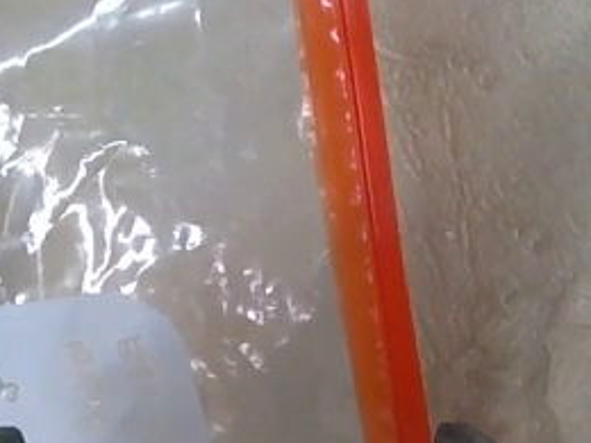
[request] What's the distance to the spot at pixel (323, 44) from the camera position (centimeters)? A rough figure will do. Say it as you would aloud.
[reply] nineteen centimetres
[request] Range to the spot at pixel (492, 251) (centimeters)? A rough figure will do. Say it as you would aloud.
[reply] eighteen centimetres
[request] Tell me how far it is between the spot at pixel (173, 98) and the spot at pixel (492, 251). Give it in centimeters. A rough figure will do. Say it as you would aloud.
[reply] eight centimetres
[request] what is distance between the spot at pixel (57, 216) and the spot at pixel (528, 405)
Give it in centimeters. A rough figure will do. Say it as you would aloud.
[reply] twelve centimetres
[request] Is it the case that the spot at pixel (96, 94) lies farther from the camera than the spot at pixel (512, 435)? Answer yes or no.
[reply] yes
